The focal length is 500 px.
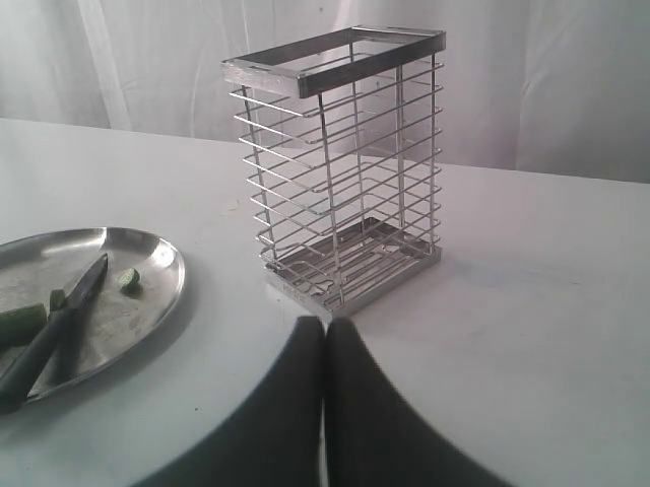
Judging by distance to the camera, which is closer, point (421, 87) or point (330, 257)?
point (330, 257)

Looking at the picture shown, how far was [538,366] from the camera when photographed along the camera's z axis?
0.357 metres

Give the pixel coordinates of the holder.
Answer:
(340, 167)

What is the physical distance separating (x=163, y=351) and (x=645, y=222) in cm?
48.9

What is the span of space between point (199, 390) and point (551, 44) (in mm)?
580

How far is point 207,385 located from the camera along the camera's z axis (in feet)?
1.221

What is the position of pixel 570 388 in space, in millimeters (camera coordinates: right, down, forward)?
(165, 113, 338)

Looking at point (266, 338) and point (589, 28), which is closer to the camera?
point (266, 338)

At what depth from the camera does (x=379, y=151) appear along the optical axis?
2.656ft

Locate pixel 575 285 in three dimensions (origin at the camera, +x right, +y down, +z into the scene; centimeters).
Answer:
(21.8, 5.8, 43.8)

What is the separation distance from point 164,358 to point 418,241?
263 mm

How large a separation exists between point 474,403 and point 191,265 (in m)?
0.308

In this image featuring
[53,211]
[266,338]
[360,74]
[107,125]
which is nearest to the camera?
[360,74]

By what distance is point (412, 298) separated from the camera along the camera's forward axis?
0.440 meters

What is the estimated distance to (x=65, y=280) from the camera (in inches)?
19.32

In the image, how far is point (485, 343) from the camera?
382mm

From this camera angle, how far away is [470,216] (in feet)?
1.861

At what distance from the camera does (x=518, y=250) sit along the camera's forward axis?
49.8 cm
